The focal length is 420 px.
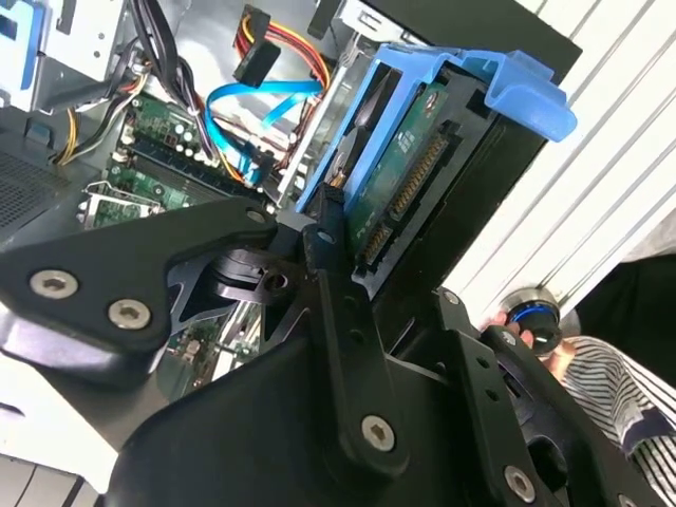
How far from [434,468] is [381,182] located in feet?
0.272

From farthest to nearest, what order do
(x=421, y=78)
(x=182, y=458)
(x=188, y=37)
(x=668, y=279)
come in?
(x=668, y=279) > (x=188, y=37) > (x=421, y=78) > (x=182, y=458)

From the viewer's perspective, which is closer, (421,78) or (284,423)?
(284,423)

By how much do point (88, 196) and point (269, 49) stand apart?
0.282 meters

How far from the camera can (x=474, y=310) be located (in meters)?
0.512

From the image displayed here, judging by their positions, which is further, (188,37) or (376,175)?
(188,37)

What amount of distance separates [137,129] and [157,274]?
1.191ft

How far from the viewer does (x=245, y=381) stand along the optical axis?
0.227 ft

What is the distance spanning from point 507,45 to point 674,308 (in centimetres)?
69.2

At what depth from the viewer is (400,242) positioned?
120 mm

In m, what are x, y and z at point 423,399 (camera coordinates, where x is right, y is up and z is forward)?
(0.017, -0.030, 0.083)

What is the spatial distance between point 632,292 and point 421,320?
0.756m

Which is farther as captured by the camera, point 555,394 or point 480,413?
point 555,394

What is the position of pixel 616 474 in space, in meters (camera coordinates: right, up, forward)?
(0.056, -0.045, 0.083)

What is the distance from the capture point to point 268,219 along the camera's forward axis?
0.110 metres

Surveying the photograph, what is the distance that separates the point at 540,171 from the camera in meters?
0.426

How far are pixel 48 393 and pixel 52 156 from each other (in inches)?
16.45

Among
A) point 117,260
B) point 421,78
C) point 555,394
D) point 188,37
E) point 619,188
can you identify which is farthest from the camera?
point 619,188

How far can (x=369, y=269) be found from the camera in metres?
0.125

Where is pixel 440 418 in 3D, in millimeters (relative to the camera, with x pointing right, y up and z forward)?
(20, -33, 81)

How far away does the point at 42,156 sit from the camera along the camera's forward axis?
0.390m

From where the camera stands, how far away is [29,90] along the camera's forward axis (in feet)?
0.757

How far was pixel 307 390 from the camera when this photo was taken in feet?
0.241
